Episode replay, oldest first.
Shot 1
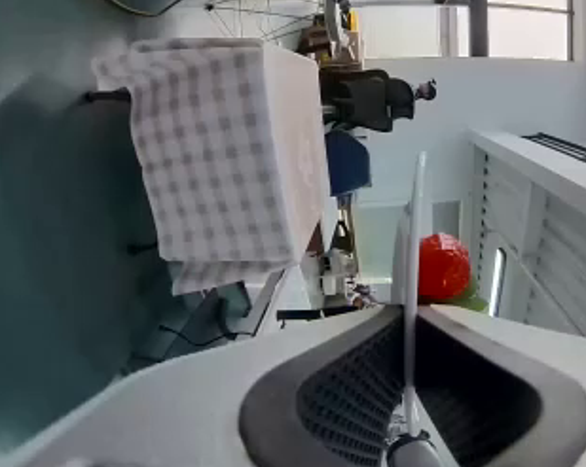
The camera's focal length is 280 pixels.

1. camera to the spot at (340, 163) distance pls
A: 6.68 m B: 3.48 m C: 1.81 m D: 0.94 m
C
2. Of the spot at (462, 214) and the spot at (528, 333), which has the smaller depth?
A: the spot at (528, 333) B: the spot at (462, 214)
A
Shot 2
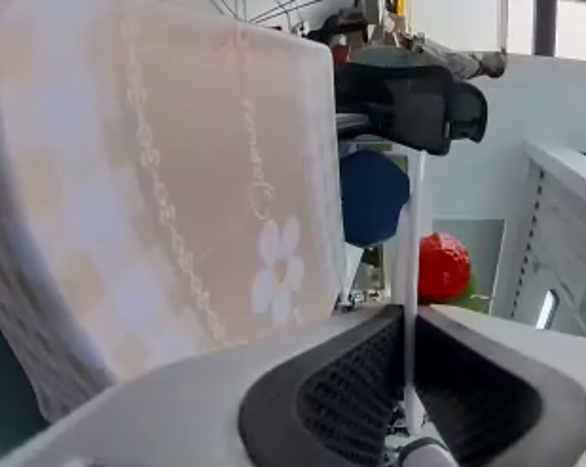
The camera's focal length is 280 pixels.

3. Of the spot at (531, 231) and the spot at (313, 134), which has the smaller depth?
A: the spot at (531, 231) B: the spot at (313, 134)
B
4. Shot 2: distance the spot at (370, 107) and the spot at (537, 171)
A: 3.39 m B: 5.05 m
A
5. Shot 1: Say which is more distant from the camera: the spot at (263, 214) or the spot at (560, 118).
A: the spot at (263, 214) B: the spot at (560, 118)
B
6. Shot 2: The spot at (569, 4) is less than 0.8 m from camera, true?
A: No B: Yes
A
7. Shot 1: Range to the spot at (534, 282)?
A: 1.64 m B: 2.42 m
B
